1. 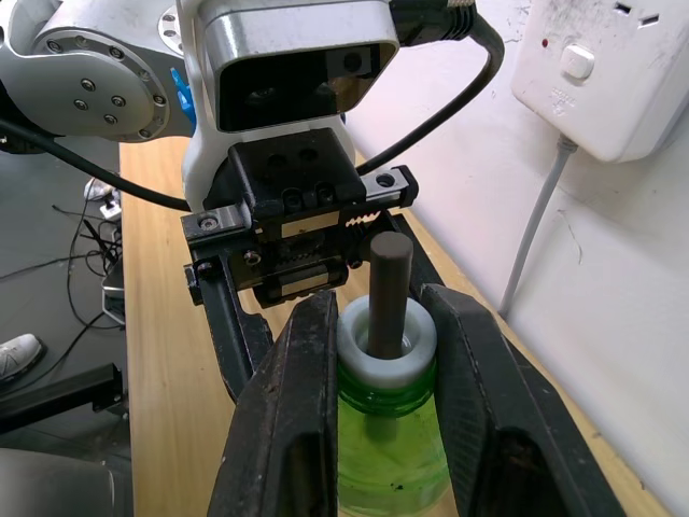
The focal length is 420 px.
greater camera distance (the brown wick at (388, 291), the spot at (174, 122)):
the spot at (174, 122)
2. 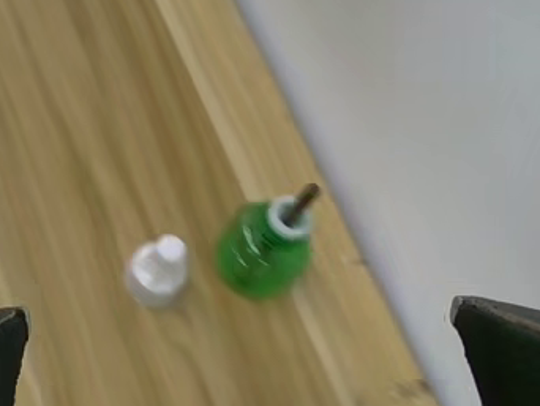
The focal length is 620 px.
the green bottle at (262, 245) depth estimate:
293 mm
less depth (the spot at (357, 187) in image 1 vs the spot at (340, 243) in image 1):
the spot at (357, 187) in image 1
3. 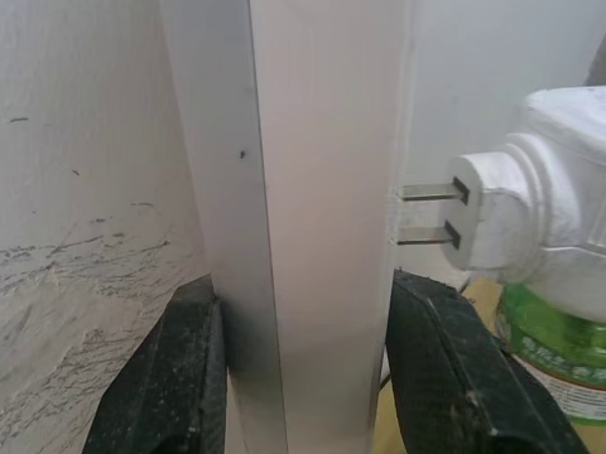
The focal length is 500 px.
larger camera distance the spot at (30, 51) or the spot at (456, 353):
the spot at (30, 51)
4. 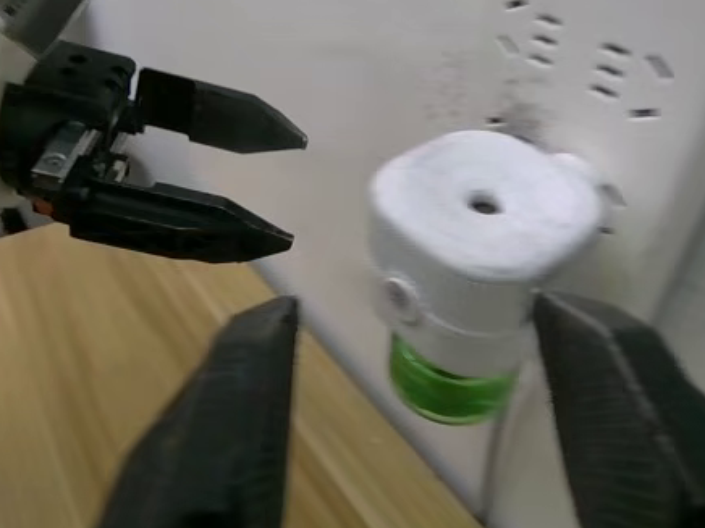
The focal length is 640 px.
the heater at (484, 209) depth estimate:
162 mm
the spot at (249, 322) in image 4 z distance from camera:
87 mm
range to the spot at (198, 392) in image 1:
290 mm
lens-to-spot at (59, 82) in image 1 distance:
165 mm
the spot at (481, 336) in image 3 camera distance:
71 mm
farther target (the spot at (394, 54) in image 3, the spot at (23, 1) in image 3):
the spot at (23, 1) in image 3
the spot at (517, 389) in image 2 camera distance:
87 mm
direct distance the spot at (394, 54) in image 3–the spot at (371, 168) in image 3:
14 mm
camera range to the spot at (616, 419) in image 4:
72 mm
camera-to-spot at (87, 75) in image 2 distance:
327 mm
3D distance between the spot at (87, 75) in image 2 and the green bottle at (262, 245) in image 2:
133 mm
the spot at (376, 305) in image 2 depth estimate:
333 mm
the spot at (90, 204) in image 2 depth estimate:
290 mm
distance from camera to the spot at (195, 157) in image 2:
329 mm
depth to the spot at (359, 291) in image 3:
75 mm
